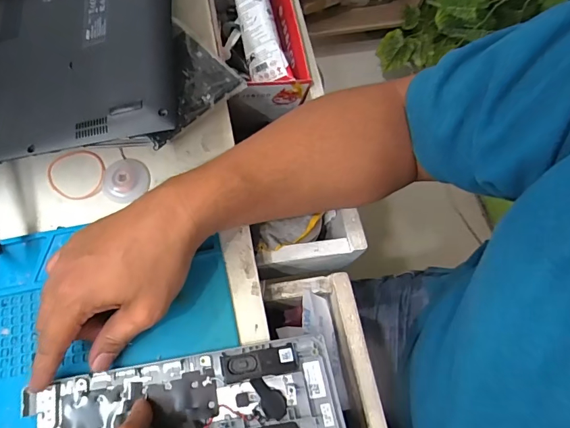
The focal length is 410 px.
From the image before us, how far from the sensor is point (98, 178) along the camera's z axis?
0.375 metres

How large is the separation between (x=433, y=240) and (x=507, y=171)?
884 mm

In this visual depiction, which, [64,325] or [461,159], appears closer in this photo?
[64,325]

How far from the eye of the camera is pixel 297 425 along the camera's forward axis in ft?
1.038

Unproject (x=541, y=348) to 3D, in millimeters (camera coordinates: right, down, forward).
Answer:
(155, 81, 277)

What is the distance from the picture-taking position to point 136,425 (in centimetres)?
26.8

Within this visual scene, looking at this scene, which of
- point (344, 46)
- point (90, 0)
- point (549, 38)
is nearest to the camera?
point (549, 38)

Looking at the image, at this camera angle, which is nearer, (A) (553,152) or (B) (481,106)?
(A) (553,152)

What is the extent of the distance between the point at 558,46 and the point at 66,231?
39.0 cm

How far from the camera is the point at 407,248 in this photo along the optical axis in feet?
3.787

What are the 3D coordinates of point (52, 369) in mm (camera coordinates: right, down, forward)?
(-167, 111, 278)

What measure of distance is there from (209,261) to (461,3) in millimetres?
718

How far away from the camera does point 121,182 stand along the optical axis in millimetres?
368

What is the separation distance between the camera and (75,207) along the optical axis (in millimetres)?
363

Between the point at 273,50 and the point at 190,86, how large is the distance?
12.4 centimetres

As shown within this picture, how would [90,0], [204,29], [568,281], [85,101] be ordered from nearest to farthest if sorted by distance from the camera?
[568,281]
[85,101]
[90,0]
[204,29]

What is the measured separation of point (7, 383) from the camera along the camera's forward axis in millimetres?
305

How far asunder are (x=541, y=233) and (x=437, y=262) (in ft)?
3.039

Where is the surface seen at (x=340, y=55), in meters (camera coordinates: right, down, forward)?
(0.179, -0.532, 1.393)

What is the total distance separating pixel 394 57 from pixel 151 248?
112.0 centimetres

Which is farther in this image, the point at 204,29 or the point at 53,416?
the point at 204,29

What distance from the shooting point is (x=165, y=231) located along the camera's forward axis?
275mm

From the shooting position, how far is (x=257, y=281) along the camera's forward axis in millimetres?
359
